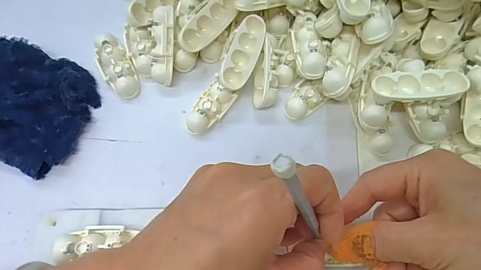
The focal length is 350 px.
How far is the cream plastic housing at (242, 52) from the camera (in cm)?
27.5
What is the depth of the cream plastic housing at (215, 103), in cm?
27.5
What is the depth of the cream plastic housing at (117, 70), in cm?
28.9
